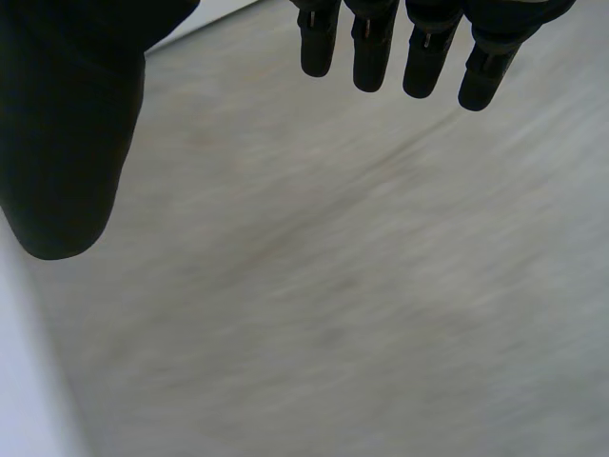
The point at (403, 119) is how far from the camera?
74.8 cm
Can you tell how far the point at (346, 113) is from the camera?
76.4 cm
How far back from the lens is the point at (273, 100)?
79.4 cm
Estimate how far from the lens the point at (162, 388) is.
55.6 cm
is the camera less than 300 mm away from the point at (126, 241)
No
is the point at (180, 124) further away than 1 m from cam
No
